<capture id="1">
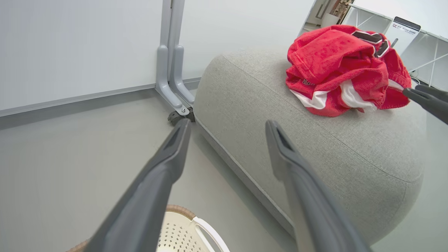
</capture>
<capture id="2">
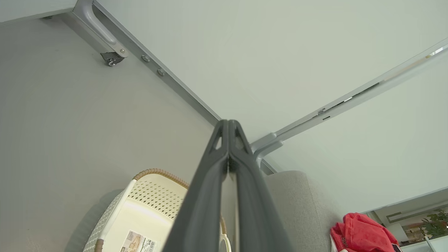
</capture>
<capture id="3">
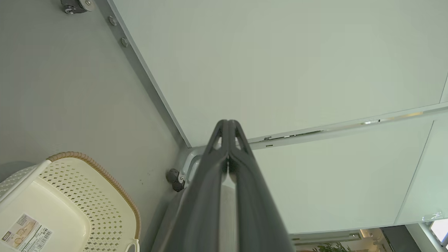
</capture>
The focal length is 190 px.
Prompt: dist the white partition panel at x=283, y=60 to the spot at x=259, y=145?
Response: My estimate is 43.5 cm.

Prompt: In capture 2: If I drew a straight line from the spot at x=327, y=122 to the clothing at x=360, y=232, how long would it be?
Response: Best guess: 49.9 cm.

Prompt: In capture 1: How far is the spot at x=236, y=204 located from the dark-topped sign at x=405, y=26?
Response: Around 320.8 cm.

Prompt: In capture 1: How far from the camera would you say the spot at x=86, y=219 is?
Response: I'd say 41.4 cm.

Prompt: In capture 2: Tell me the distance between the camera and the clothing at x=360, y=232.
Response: About 51.7 cm.

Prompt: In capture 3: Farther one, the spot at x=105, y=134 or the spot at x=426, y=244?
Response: The spot at x=426, y=244.

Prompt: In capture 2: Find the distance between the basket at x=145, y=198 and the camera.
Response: I'd say 50.7 cm.

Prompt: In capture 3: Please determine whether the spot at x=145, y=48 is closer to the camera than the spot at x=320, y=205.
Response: yes

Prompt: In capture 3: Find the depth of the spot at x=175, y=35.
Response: The camera is 66.5 cm from the spot at x=175, y=35.

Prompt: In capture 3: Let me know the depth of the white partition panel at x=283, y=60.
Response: Roughly 68.5 cm from the viewpoint.

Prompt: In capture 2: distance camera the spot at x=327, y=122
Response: I'd say 89.1 cm.

